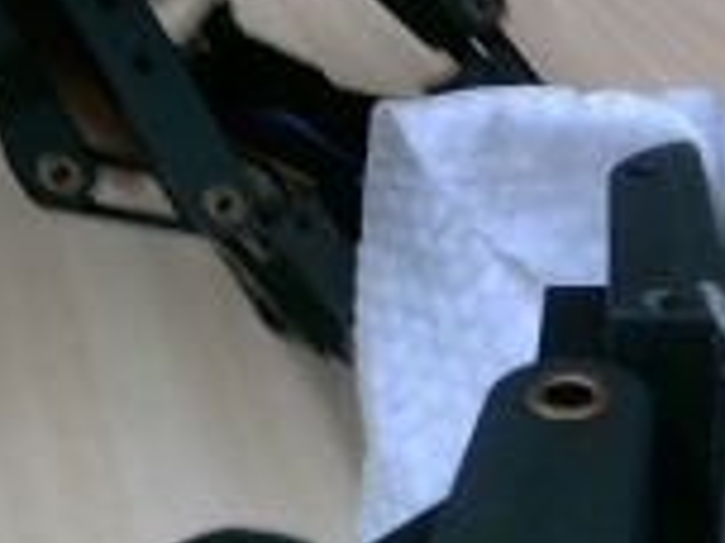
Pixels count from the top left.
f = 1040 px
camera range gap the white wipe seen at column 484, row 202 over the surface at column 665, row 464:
3.6 centimeters
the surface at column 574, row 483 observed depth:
6.1 centimeters
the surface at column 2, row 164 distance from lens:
32.4 centimeters
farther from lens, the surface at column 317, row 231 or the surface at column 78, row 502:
the surface at column 78, row 502
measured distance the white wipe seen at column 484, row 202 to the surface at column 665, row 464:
4.3 centimeters
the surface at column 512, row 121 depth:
11.5 centimeters
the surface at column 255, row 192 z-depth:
16.2 centimeters
